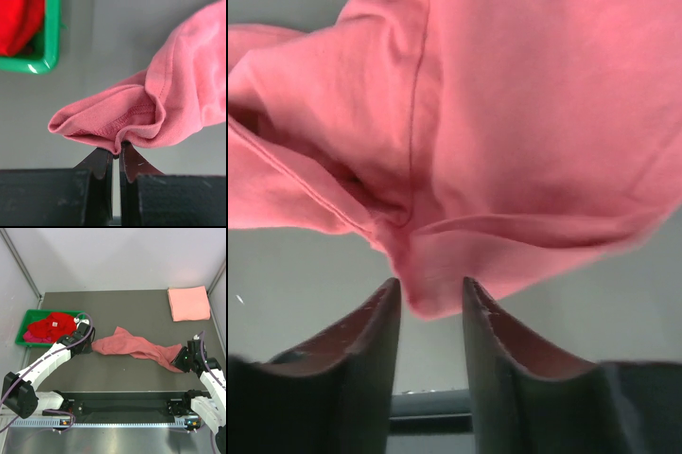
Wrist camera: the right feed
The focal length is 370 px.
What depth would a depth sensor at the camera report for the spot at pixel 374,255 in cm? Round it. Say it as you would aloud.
Twenty-five centimetres.

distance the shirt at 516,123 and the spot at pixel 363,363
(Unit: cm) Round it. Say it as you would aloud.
Twelve centimetres.

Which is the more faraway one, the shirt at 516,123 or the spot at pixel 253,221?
The spot at pixel 253,221.

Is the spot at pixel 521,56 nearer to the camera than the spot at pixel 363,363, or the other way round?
The spot at pixel 363,363.

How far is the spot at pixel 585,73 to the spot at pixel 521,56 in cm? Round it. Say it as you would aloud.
Three centimetres.

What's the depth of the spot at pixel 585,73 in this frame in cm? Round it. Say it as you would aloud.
Fifteen centimetres.

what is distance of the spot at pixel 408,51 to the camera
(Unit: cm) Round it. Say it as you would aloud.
Sixteen centimetres.

